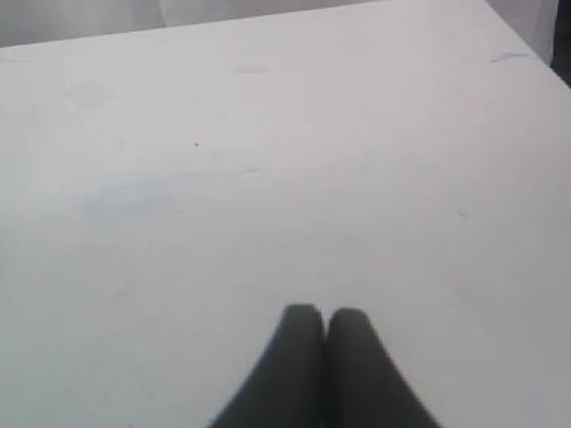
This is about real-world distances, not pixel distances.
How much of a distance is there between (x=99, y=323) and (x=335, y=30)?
363 millimetres

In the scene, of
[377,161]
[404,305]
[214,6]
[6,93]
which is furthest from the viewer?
[214,6]

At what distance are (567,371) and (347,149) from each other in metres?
0.214

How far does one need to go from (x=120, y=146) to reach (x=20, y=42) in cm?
32.4

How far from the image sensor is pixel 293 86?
1.877 feet

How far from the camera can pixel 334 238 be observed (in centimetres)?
41.8

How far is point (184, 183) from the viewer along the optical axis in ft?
1.583

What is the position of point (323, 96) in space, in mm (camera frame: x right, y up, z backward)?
(29, 88, -551)

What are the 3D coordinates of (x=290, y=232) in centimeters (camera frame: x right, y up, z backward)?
(0.3, -1.0, -42.8)

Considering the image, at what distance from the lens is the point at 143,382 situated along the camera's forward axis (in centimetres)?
35.6

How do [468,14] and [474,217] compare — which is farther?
[468,14]

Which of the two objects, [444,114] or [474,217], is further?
[444,114]

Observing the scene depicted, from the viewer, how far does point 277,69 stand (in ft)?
1.959

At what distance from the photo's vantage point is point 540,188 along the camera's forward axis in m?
0.428

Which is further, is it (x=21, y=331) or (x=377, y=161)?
(x=377, y=161)

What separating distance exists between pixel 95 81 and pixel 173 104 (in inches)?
3.58

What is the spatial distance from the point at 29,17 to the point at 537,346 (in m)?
0.629

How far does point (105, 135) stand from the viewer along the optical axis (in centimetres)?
54.6

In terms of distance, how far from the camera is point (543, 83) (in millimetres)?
525

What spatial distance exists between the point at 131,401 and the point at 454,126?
0.275 metres

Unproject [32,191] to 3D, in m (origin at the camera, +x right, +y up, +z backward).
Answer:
(-0.166, 0.015, -0.500)

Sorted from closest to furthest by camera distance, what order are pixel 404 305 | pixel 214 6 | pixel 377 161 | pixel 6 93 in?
1. pixel 404 305
2. pixel 377 161
3. pixel 6 93
4. pixel 214 6

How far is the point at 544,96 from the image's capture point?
51.0cm
